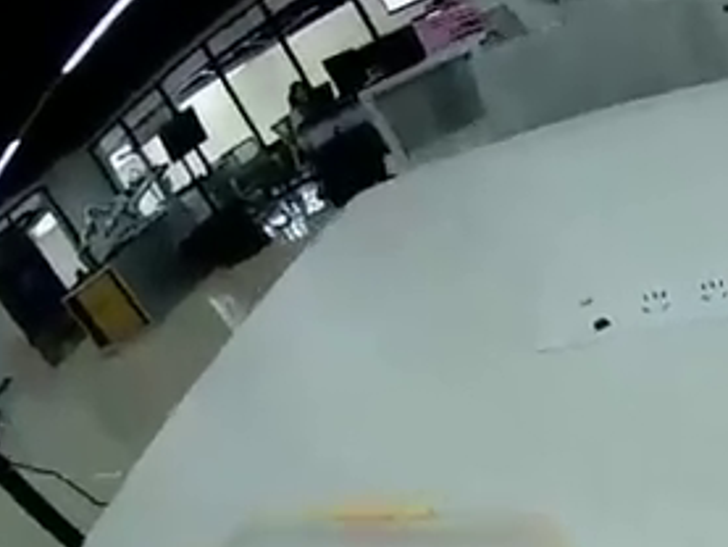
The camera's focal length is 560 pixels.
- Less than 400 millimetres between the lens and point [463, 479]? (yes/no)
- Yes.
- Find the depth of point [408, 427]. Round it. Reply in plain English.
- The depth of point [408, 427] is 15 inches.
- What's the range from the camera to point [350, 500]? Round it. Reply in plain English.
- Measured from the camera, point [350, 500] is 13 inches away.
